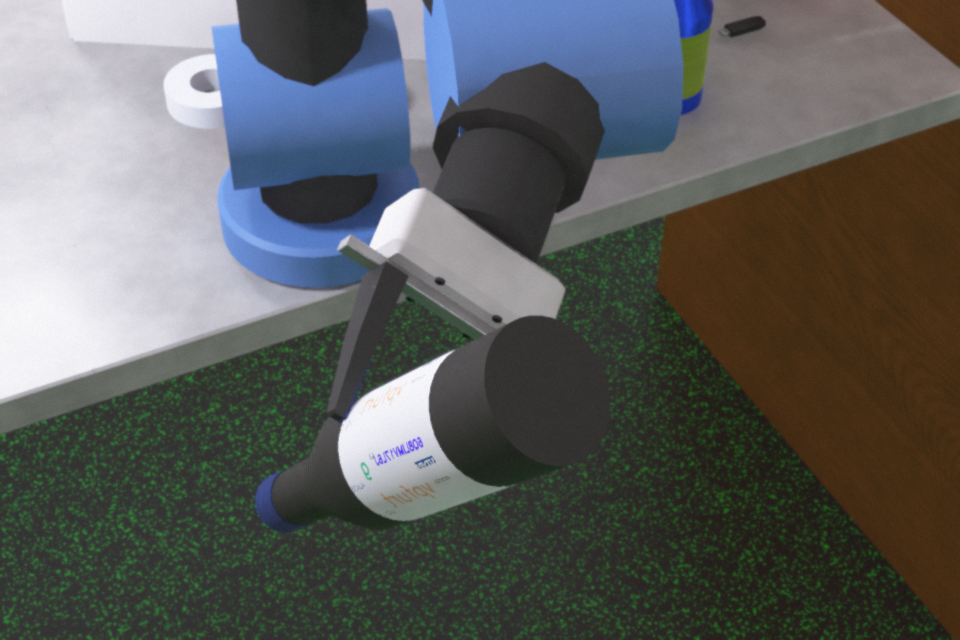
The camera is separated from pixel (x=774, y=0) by 49.9 in.
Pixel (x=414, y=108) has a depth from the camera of 45.4 in.
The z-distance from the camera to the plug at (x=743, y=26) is 48.2 in.
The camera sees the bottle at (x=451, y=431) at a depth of 22.8 in.
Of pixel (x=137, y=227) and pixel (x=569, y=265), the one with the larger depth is pixel (x=569, y=265).
